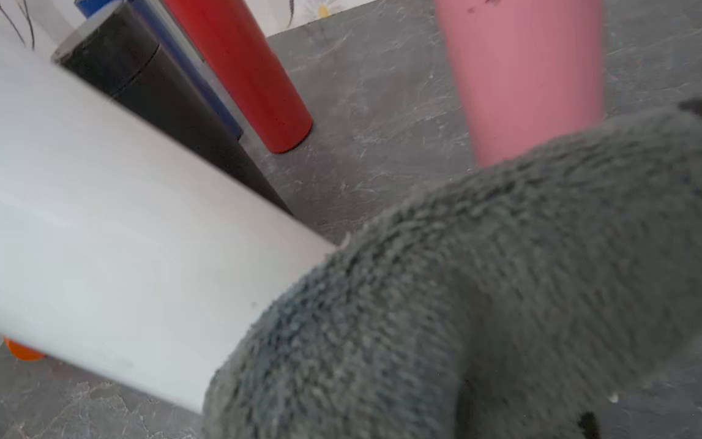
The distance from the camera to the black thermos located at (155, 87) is 26 centimeters.
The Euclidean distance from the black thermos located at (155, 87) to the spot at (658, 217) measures 27 centimeters.
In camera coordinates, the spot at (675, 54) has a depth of 35 centimeters.
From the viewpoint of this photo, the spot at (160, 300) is 9 centimeters away.
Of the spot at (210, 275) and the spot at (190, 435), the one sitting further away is the spot at (190, 435).
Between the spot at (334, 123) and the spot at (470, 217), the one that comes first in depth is the spot at (470, 217).
